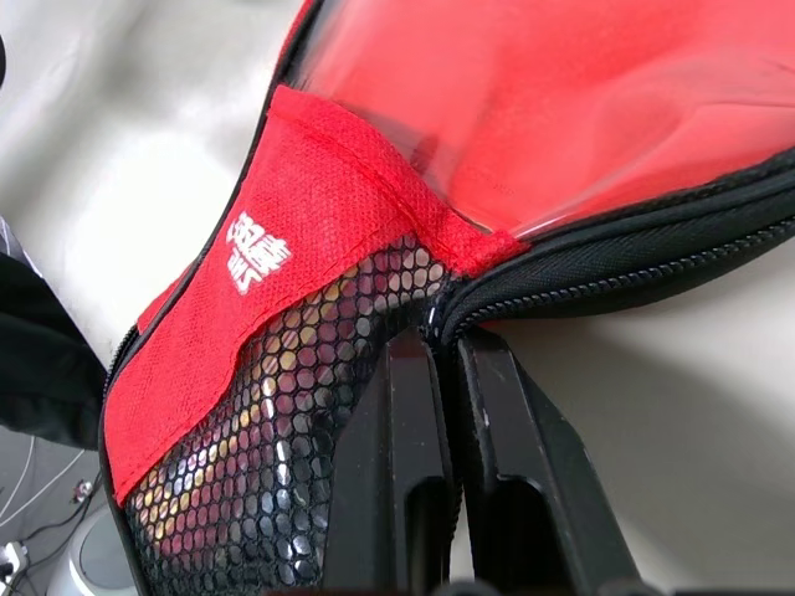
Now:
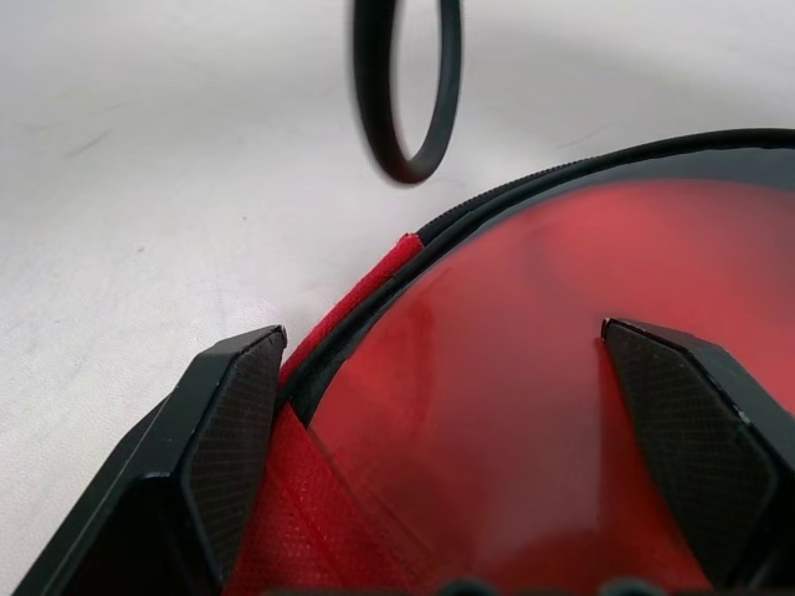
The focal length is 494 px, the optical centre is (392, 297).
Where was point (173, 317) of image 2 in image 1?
[183, 133]
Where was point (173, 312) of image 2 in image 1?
[182, 130]
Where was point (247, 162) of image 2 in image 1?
[205, 20]
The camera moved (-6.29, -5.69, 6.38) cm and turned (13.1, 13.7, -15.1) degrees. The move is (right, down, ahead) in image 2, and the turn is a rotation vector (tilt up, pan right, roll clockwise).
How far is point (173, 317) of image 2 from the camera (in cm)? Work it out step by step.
Same point in image 1: (183, 133)
Lens distortion: small
With the camera's turn undone = (183, 133) rotated by (-13.1, -13.7, 15.1) degrees = (87, 171)
Shift in y = 171 - 317 = -146 px
Pixels from centre = 171 - 297 = -126 px
Depth = (focal length * move down - pixels from centre * move ahead) / shift = (494 * (-5.69) - (-126) * 6.38) / (-146) = (-2810.86 - (-803.88)) / (-146) = -2006.98 / (-146) = 13.7 cm
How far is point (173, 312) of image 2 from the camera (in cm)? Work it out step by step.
Same point in image 1: (182, 130)
Lens distortion: small
With the camera's turn undone = (182, 130) rotated by (-13.1, -13.7, 15.1) degrees = (87, 168)
Shift in y = 168 - 312 = -144 px
Pixels from centre = 168 - 297 = -129 px
Depth = (focal length * move down - pixels from centre * move ahead) / shift = (494 * (-5.69) - (-129) * 6.38) / (-144) = (-2810.86 - (-823.02)) / (-144) = -1987.84 / (-144) = 13.8 cm
